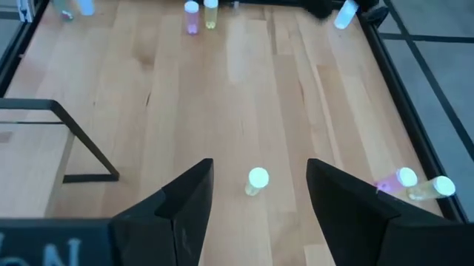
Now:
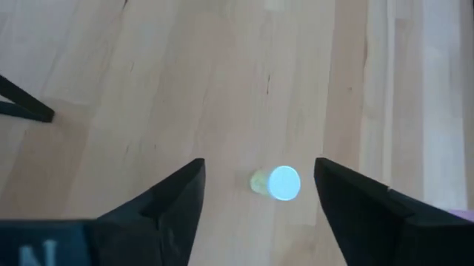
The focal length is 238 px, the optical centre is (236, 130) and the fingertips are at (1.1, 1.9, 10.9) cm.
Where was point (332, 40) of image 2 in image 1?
[277, 90]
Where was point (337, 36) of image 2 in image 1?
[279, 87]
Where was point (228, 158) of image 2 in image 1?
[227, 177]
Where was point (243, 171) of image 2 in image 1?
[238, 183]
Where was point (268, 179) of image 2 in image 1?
[248, 176]
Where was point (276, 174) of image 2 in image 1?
[252, 172]
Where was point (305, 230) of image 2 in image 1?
[291, 215]
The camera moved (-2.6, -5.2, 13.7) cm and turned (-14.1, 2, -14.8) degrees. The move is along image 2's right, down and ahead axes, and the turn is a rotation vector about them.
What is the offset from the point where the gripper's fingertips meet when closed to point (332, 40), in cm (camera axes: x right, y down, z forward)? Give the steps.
In image 1: (277, 90)
Lens distortion: small
With the camera's turn undone = (277, 90) rotated by (14.1, -2, 14.8) degrees = (288, 39)
Disparity in x = 288 - 332 = -44 px
Pixels from centre = 288 - 236 = 52 px
Depth = (focal length * move right - pixels from centre * move ahead) / disparity = (238 * (-2.6) - 52 * 13.7) / (-44) = (-618.8 - 712.4) / (-44) = -1331.2 / (-44) = 30.3 cm
Right of the camera ~ 12.3 cm
Down from the camera ~ -11.6 cm
Offset = (right, down, depth) - fingertips = (12.3, -11.6, 30.3) - (1.1, 1.9, 10.9) = (11.2, -13.5, 19.4) cm
Between the fingers? no
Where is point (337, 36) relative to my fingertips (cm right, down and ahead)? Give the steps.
In image 1: (279, 87)
Lens distortion: small
With the camera's turn undone = (279, 87) rotated by (14.1, -2, 14.8) degrees = (291, 36)
Disparity in x = 291 - 337 = -46 px
Pixels from centre = 291 - 236 = 55 px
Depth = (focal length * move right - pixels from centre * move ahead) / disparity = (238 * (-2.6) - 55 * 13.7) / (-46) = (-618.8 - 753.5) / (-46) = -1372.3 / (-46) = 29.8 cm
Right of the camera ~ 12.8 cm
Down from the camera ~ -11.9 cm
Offset = (right, down, depth) - fingertips = (12.8, -11.9, 29.8) - (1.1, 1.9, 10.9) = (11.7, -13.8, 18.9) cm
Between the fingers? no
